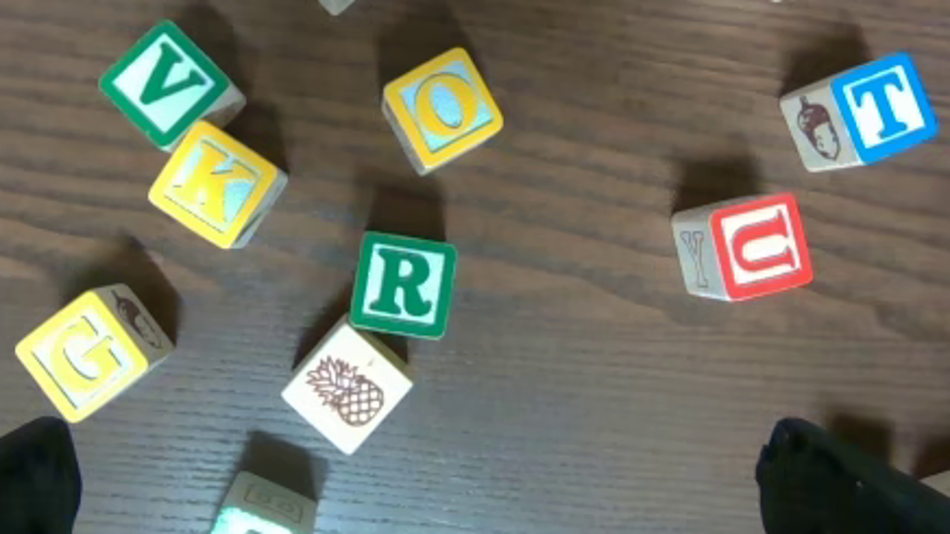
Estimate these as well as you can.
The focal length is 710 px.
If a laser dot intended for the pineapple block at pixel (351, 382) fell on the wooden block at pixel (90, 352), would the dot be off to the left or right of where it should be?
Left
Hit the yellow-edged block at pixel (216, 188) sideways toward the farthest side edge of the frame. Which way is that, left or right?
Right
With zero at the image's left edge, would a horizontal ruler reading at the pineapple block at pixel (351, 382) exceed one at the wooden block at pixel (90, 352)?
Yes
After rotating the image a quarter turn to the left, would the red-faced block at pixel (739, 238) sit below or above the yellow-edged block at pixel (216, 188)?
Above
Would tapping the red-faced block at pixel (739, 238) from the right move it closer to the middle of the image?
Yes
